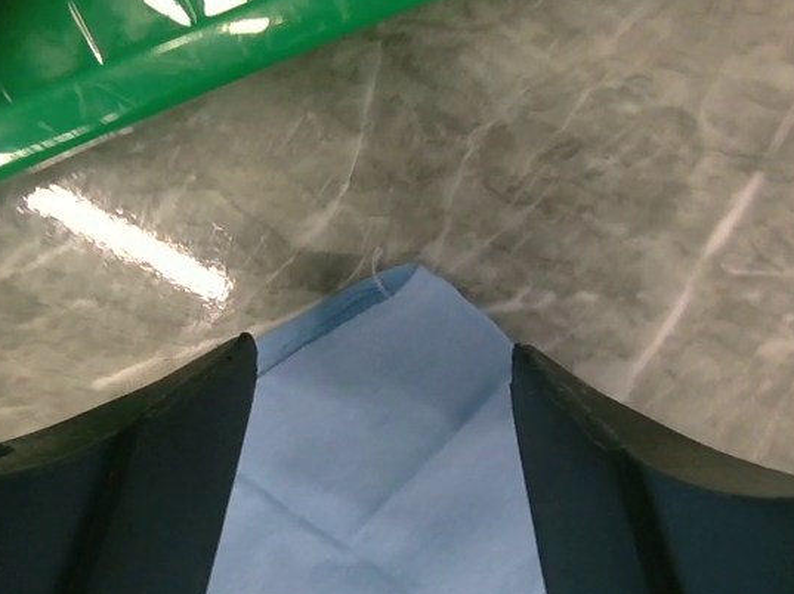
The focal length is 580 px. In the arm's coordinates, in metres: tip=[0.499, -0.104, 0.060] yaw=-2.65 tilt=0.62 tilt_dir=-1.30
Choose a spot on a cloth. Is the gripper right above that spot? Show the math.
Cloth: at (379, 520)
Where the gripper would land: (368, 305)
Gap right in the picture: about 0.003 m
Gap up in the picture: about -0.086 m
Picture right, in the arm's axes = (cos(yaw), sin(yaw)) = (cos(-2.65), sin(-2.65)) = (-0.882, -0.472)
Picture up, in the arm's axes = (-sin(yaw), cos(yaw)) = (0.472, -0.882)
Move = gap right * picture right + gap up * picture up = 0.003 * (-0.882, -0.472) + (-0.086) * (0.472, -0.882) = (-0.043, 0.074) m
Target = tip + move = (0.499, -0.104) + (-0.043, 0.074) = (0.456, -0.030) m
Length of the move = sqrt((-0.043)^2 + 0.074^2) = 0.086 m
Lined up (within 0.02 m)? 0.086 >= 0.02, so no
